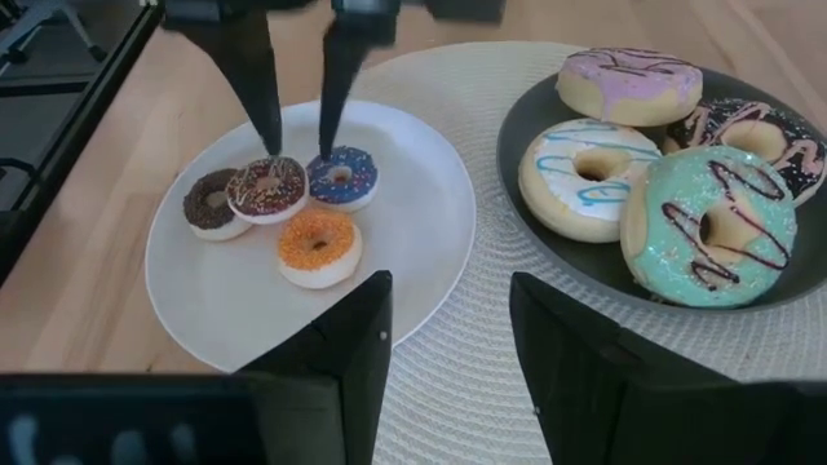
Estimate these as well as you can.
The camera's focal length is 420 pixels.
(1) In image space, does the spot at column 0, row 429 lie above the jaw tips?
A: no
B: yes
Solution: A
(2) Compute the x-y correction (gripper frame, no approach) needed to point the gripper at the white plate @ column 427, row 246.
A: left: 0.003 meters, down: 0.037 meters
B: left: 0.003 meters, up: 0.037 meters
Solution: A
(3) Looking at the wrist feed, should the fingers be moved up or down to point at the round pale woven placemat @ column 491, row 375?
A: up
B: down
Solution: B
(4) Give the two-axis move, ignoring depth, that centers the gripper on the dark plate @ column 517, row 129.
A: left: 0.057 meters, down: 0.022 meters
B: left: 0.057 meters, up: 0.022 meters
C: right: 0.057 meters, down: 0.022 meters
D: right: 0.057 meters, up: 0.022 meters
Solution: D
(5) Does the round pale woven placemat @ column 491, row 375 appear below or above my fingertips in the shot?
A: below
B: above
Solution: A
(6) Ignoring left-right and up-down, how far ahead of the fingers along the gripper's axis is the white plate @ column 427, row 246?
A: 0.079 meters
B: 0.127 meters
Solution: B
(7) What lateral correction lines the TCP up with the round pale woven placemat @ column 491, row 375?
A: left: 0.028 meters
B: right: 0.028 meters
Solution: B
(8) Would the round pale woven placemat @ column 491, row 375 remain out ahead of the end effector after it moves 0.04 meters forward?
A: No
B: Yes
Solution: B
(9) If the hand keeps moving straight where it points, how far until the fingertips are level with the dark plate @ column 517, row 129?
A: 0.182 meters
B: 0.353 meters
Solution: A
